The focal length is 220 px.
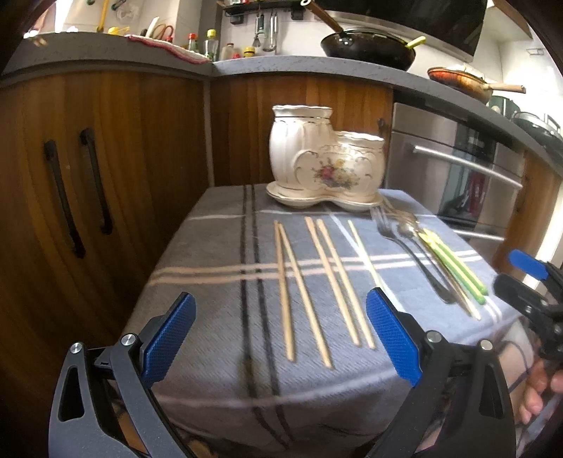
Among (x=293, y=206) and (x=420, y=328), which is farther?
(x=293, y=206)

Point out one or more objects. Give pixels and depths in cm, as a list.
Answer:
- cream ceramic two-pot utensil holder [324, 162]: 28.2 cm
- small cloth-covered table [218, 282]: 18.9 cm

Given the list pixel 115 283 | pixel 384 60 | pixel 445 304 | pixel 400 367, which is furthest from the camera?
pixel 384 60

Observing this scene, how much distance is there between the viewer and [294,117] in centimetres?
25.7

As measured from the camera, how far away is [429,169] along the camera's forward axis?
1.557 feet

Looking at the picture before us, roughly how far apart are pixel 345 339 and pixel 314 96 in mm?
503

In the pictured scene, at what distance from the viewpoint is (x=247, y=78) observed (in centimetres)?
43.5

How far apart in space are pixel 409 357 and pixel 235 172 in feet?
1.898

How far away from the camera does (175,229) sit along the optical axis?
0.441m

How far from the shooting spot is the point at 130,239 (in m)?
0.295

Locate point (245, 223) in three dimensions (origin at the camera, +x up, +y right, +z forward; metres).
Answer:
(0.012, -0.048, 0.282)

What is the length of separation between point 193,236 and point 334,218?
7.65 inches

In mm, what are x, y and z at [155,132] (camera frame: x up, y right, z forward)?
(184, -233, 317)

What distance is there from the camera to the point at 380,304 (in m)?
0.095

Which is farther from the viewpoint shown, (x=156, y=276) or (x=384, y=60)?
(x=384, y=60)

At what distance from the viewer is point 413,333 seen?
0.221 feet

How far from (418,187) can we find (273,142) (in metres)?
0.447

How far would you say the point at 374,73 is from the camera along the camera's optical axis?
362 millimetres
